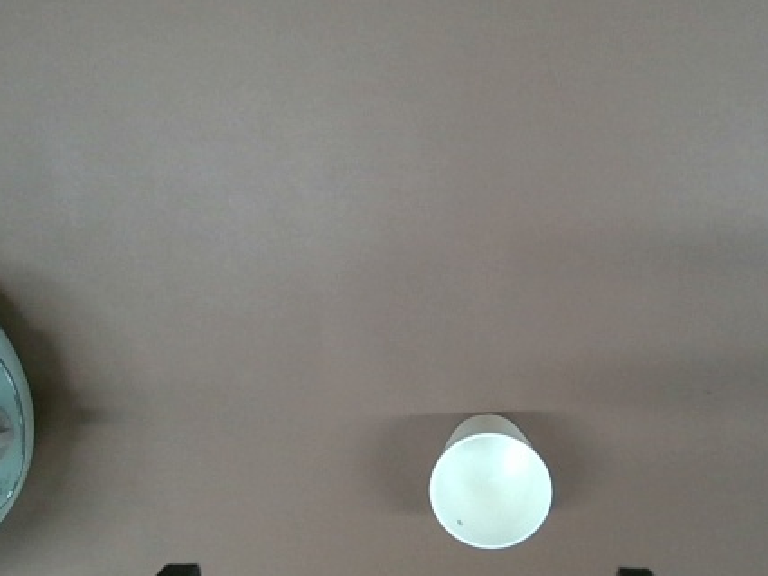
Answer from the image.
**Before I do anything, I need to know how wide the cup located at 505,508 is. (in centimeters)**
8.1 centimeters

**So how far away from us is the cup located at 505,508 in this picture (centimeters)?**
44.9 centimeters

